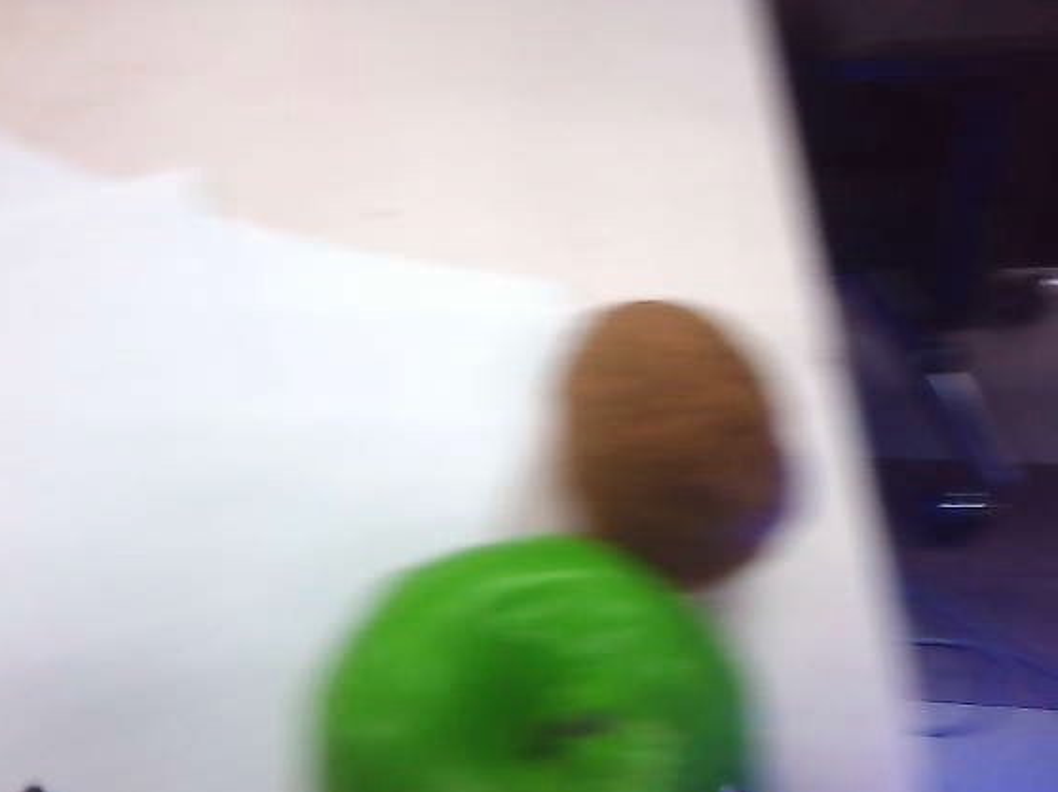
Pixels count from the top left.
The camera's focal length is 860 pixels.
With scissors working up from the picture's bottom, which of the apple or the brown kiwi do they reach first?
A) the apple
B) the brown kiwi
A
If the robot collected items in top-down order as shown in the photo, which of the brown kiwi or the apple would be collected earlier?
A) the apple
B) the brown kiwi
B
